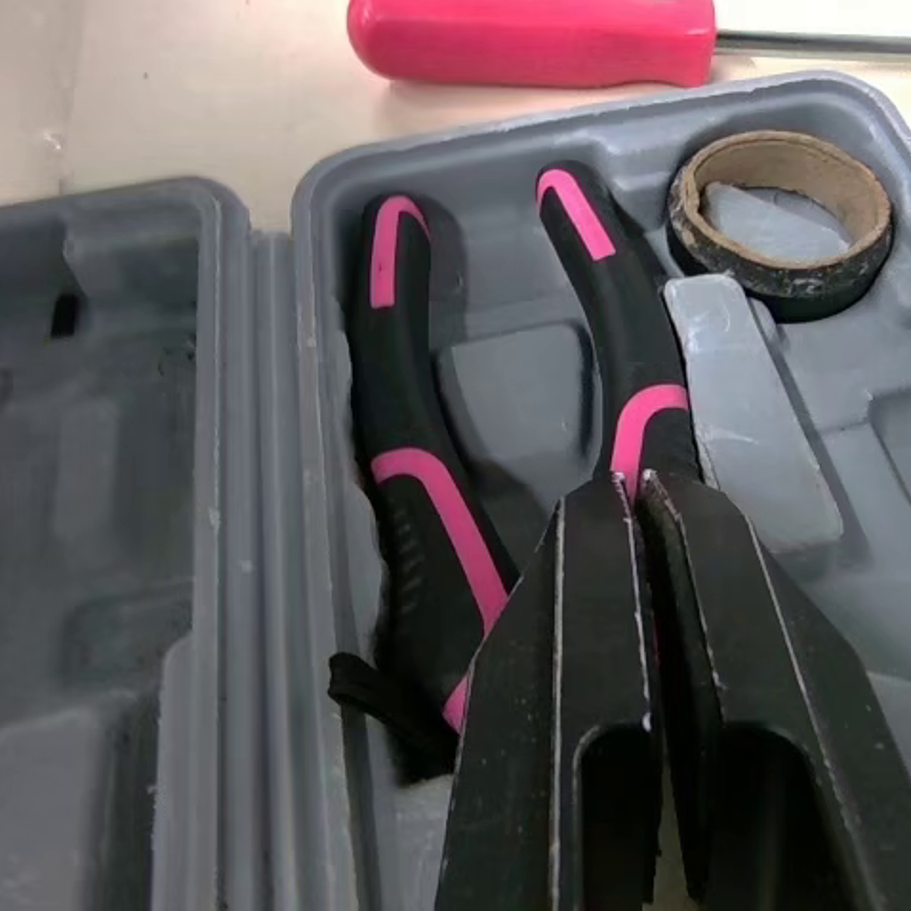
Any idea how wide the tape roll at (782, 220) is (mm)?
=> approx. 38 mm
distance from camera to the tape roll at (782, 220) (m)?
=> approx. 0.135 m
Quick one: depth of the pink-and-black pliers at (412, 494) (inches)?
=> approx. 4.2 in
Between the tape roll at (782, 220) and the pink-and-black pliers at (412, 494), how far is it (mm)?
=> approx. 84 mm
